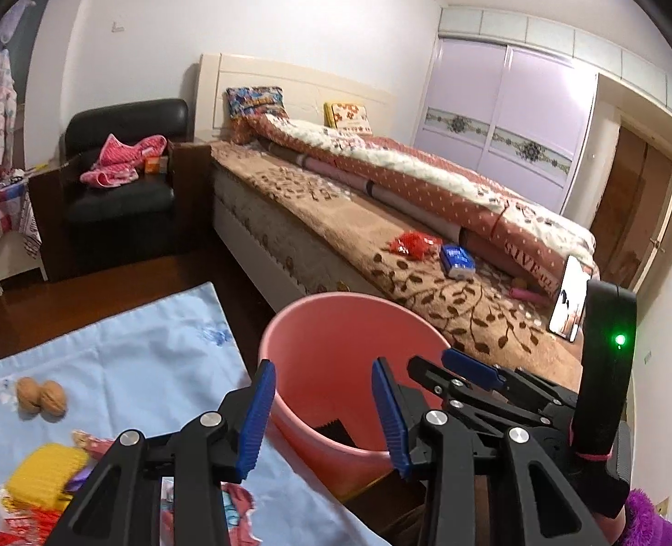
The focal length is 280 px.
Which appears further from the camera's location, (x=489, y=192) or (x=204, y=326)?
(x=489, y=192)

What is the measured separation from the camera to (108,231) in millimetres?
962

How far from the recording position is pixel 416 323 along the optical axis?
356 millimetres

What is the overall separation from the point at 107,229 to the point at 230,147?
0.750 m

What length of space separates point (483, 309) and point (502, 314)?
0.041 meters

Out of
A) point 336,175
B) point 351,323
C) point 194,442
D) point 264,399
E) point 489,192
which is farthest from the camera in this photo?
point 336,175

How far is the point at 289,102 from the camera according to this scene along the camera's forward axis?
1.751 meters

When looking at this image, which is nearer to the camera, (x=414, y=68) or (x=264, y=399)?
(x=264, y=399)

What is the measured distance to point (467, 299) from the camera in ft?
1.506

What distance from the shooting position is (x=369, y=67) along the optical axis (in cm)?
200.7

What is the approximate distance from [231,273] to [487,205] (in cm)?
107.1

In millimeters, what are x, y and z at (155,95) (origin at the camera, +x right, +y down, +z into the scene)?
(-1128, -1176, 1270)

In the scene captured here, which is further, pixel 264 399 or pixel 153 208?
pixel 153 208

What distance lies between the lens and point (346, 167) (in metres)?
0.912

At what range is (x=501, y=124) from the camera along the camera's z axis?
2067mm

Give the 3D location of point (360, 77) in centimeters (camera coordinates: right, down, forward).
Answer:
(22.5, -169.5, 201.9)

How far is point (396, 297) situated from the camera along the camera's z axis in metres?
0.494

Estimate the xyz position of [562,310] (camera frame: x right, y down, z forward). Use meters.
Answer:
(0.437, 0.062, 0.412)

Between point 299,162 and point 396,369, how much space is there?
3.198ft

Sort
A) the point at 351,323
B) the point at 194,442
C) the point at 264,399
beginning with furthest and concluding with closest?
1. the point at 351,323
2. the point at 264,399
3. the point at 194,442

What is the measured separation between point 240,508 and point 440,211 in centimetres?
67.6

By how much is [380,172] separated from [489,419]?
767 millimetres

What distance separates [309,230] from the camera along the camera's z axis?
0.676m
